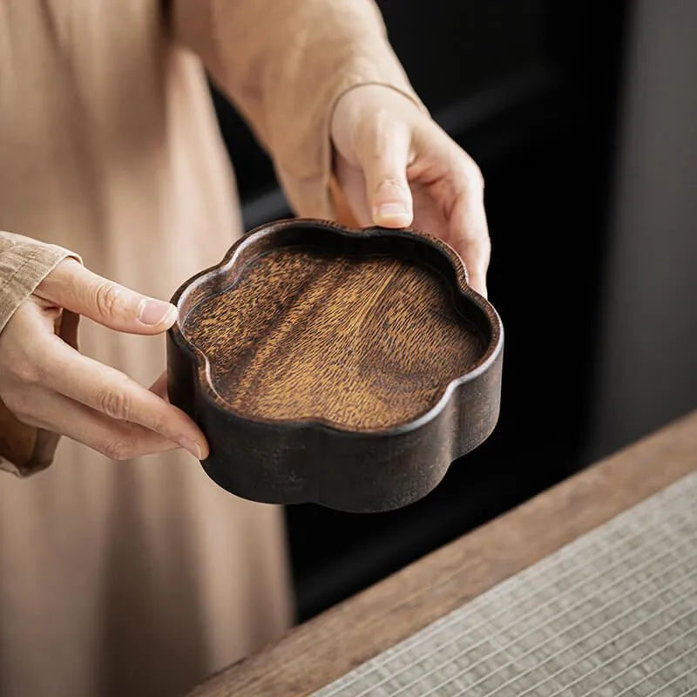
For point 676,460 versus the flower-shaped wooden tray at pixel 334,363, the deeper object is point 676,460.
For point 85,490 versus point 2,263, the deeper object is point 85,490.
The distance from the flower-shaped wooden tray at pixel 334,363 to point 85,490 is 37.3 cm.
The distance of point 676,460 from point 2,263 is about 40.6 cm.
The camera is separated from point 100,43 by 100.3 cm.
